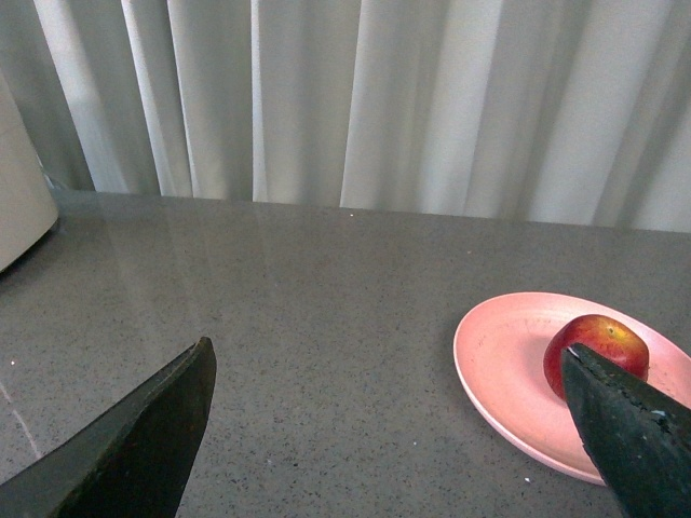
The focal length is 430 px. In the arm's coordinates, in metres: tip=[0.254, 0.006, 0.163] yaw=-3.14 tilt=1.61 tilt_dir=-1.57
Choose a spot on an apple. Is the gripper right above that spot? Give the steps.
Apple: pixel (600, 341)
Where the gripper would land: below the image
Gap right in the image ≈ 0.210 m
Gap up in the image ≈ 0.206 m
Image right, in the arm's axes = (cos(yaw), sin(yaw)) = (cos(-3.14), sin(-3.14)) = (-1.000, -0.002)
Image up, in the arm's axes = (-sin(yaw), cos(yaw)) = (0.002, -1.000)
Move = gap right × image right + gap up × image up = 0.210 × (-1.000, -0.002) + 0.206 × (0.002, -1.000) = (-0.210, -0.206) m
New position = tip + move = (0.254, 0.006) + (-0.210, -0.206) = (0.044, -0.200) m
Length of the move = √((-0.210)² + (-0.206)²) = 0.294 m
Lined up (within 0.02 m)? 0.294 ≥ 0.02, so no
